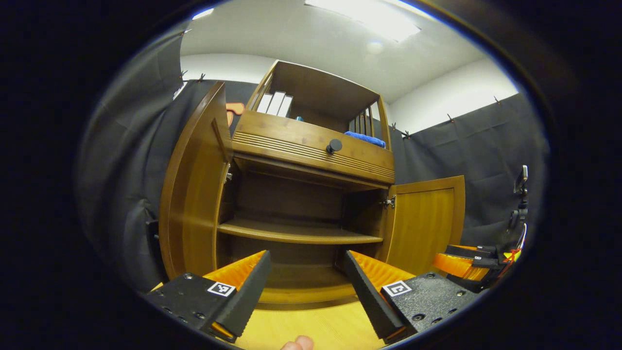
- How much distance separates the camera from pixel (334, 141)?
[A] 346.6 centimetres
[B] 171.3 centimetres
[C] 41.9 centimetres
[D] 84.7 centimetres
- C
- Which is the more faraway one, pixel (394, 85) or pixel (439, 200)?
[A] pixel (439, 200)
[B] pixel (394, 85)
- B
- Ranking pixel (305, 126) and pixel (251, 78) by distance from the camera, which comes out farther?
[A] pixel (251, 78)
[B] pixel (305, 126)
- A
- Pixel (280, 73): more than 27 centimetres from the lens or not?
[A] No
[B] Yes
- B
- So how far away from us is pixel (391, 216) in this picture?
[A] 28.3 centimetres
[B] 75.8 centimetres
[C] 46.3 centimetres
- C
